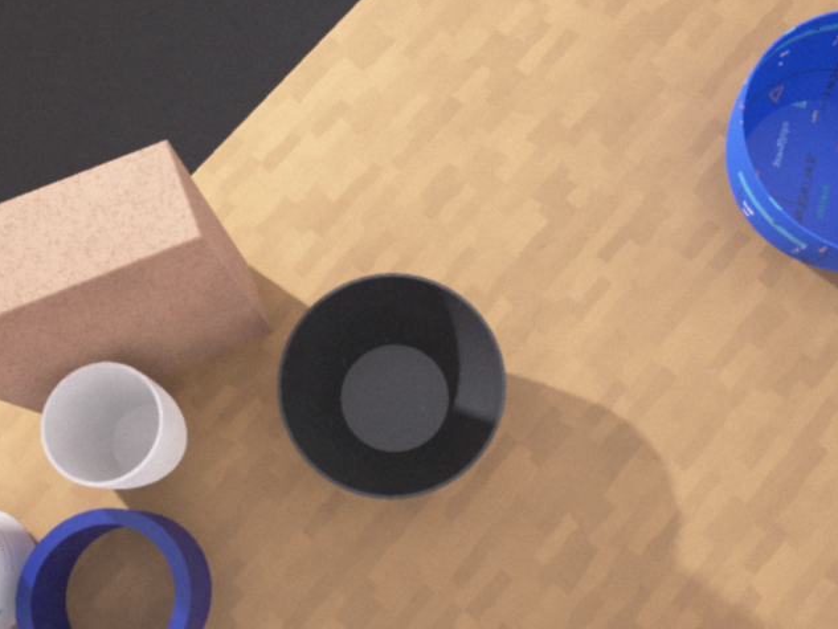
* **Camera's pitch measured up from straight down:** 14 deg
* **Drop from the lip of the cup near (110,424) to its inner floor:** 7.8 centimeters
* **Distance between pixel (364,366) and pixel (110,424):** 15.2 centimeters
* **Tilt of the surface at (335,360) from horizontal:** 58 deg
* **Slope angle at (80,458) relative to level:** 86 deg
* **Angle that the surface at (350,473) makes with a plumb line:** 27 deg
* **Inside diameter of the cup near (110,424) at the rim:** 5.9 centimeters
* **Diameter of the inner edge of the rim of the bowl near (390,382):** 11.9 centimeters
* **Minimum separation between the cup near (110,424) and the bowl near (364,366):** 5.5 centimeters
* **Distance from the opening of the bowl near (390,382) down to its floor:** 5.1 centimeters
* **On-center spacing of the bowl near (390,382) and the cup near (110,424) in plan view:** 14.7 centimeters
